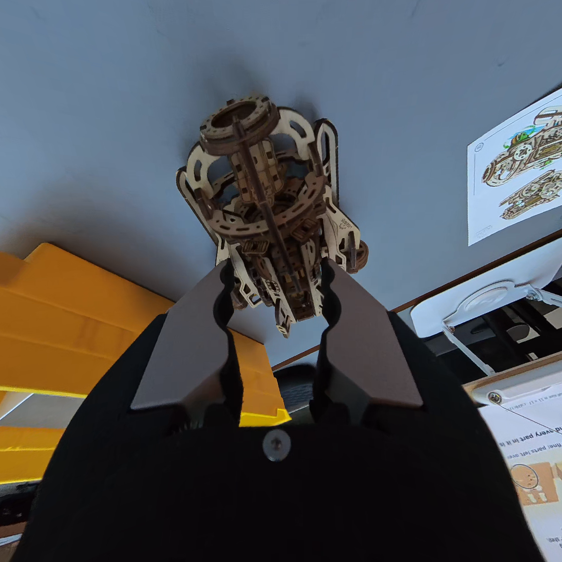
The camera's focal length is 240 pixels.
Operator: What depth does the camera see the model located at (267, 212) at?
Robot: 9.6cm.
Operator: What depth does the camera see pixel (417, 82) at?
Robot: 14.2cm.
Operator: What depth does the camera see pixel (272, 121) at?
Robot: 9.2cm.
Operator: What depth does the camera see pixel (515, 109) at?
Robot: 16.8cm.
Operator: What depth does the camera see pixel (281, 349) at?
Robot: 37.7cm.
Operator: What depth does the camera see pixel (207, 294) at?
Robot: 10.2cm.
